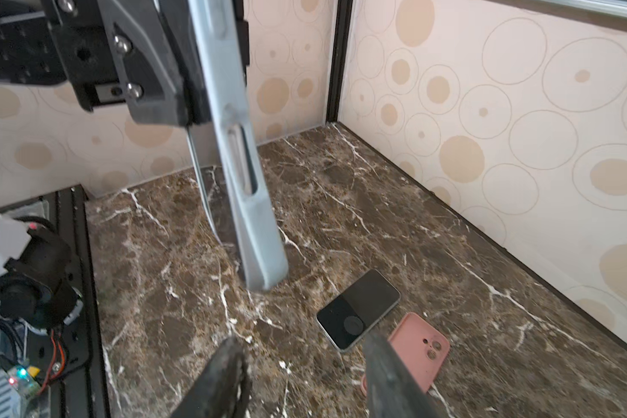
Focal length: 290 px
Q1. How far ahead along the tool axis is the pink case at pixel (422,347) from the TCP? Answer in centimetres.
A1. Approximately 22.9 cm

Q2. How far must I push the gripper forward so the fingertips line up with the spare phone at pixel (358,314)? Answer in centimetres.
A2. Approximately 27.2 cm

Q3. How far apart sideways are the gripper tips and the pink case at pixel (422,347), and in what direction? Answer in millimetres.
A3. 188 mm right

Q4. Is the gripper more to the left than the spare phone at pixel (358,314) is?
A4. Yes

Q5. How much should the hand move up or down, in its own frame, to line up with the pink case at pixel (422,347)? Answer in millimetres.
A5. 328 mm down

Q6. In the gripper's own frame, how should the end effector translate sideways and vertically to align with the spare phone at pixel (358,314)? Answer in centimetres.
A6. 9.4 cm right, 30.7 cm down

